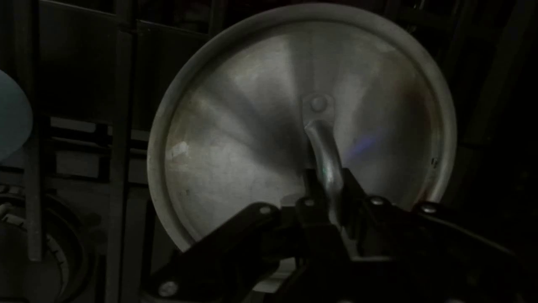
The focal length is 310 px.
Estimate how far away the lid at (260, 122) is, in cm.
18.4
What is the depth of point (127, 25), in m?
0.174
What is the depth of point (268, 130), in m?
0.181
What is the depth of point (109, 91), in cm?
21.5
